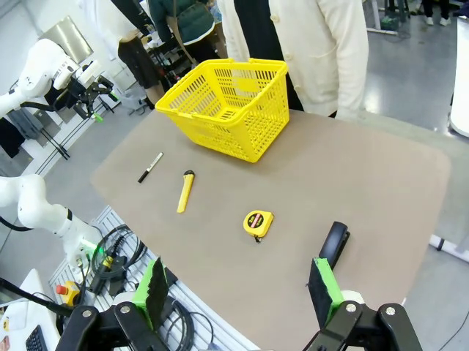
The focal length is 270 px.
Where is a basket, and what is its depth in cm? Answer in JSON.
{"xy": [226, 106], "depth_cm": 91.4}
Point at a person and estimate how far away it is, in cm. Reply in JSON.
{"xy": [315, 52], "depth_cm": 62.1}
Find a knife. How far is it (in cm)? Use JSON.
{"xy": [185, 191], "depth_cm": 79.0}
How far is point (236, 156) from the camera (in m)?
0.759
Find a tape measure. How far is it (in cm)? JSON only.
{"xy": [258, 221], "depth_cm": 58.3}
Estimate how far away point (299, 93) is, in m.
0.749
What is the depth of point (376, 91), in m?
1.892
